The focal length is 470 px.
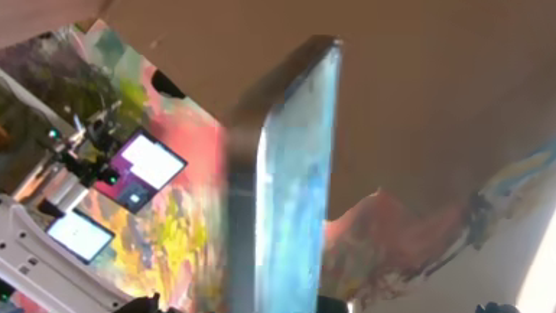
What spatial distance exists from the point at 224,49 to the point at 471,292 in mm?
2529

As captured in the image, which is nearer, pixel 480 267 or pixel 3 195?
pixel 3 195

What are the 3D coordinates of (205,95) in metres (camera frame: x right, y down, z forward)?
(-0.142, -0.122, 0.969)

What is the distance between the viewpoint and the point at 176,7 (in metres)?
0.894

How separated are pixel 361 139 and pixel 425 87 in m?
0.166

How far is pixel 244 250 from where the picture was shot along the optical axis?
0.082m

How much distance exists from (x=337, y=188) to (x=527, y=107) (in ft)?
1.383

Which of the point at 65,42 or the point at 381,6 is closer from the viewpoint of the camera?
the point at 381,6

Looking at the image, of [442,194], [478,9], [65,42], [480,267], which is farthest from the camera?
[480,267]

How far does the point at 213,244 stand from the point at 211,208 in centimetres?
27.4

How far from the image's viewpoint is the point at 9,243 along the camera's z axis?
467 millimetres

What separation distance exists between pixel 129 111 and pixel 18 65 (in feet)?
1.746

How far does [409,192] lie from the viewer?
98.7 cm

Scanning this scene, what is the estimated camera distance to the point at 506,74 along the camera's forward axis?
0.841 m

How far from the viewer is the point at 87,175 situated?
201.1 centimetres

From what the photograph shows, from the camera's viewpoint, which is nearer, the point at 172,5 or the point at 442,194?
the point at 172,5

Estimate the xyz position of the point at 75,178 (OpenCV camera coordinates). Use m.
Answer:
(-0.805, 0.087, 1.985)

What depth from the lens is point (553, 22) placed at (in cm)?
78.6

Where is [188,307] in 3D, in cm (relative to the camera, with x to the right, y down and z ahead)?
(-59.4, 102.6, 324.7)

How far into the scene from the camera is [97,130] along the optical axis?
7.216ft

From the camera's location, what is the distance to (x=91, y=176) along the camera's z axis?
202.0 centimetres

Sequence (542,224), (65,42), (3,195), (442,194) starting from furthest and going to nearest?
1. (542,224)
2. (65,42)
3. (442,194)
4. (3,195)

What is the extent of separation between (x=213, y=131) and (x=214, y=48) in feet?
5.725
